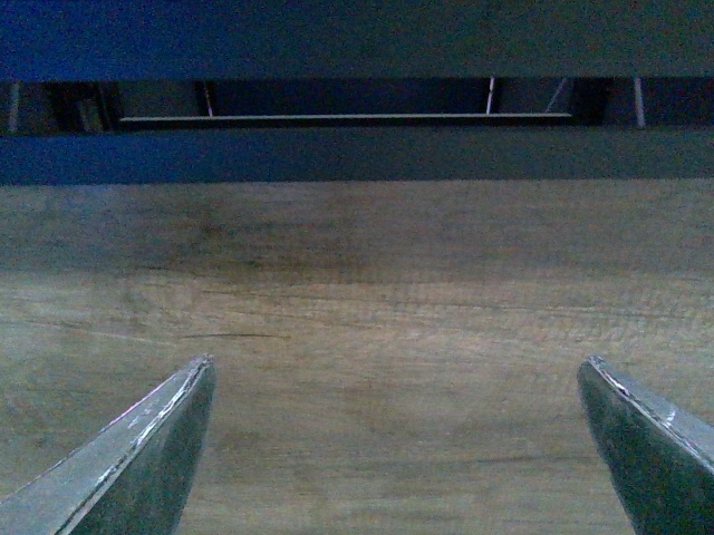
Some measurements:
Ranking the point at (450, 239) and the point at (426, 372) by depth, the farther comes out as the point at (426, 372).
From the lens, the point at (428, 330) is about 24.9 centimeters away.
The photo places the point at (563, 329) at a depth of 24.9 centimeters.
